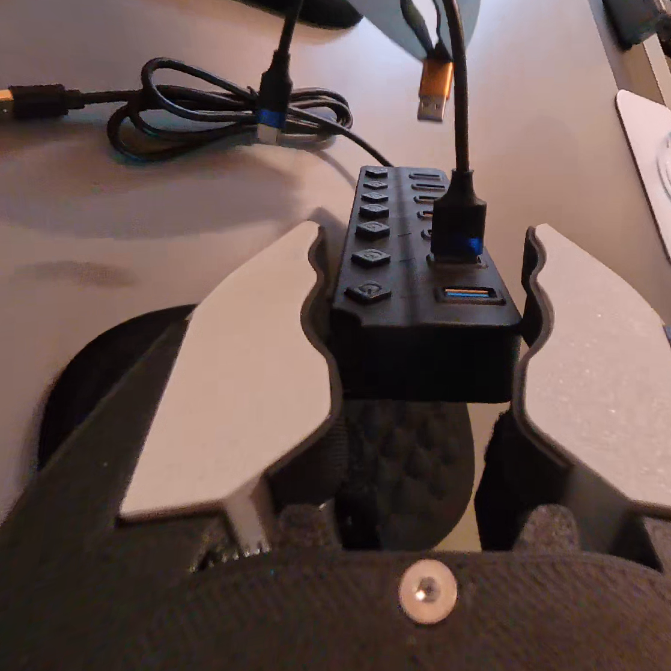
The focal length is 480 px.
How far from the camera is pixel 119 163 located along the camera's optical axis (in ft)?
0.73

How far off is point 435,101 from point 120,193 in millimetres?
143

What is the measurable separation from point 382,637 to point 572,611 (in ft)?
0.06

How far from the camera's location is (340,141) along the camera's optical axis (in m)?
0.28

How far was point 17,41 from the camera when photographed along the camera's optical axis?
0.696ft

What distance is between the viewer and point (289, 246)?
0.12 metres

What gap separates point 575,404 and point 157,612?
0.06 meters

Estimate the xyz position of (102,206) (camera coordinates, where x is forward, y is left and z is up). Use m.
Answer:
(0.216, 0.094, 0.056)

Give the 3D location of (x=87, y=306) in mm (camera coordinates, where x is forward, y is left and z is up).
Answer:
(209, 92, 14)

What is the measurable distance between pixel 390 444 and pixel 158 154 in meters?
0.17

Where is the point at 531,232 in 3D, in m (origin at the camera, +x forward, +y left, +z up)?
(0.111, -0.049, 0.026)

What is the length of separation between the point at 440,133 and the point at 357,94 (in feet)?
0.23

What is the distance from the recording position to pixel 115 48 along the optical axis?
22.9 cm

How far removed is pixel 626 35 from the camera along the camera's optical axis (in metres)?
0.51

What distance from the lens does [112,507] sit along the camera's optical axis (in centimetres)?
7.2

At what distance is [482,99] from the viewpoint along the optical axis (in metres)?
0.35

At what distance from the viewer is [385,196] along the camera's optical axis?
18.4cm
